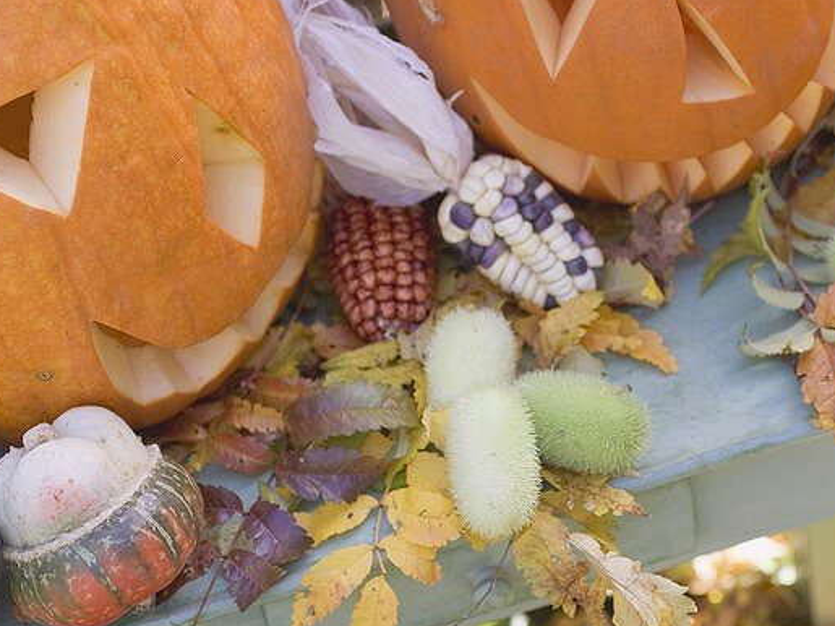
- How wide does the spiky green seed pod at (493, 461) measure?
(A) 1.6 inches
(B) 5.6 inches
(C) 10.3 inches
(D) 3.0 inches
- A
- Do you know how wide the dark red corn cob at (381, 265) is?
(A) 7.5 inches
(B) 4.0 inches
(C) 1.1 inches
(D) 2.1 inches
- D
- How far does the spiky green seed pod at (493, 461) extend at its longest?
(A) 2.7 inches
(B) 9.3 inches
(C) 5.0 inches
(D) 17.4 inches
- A
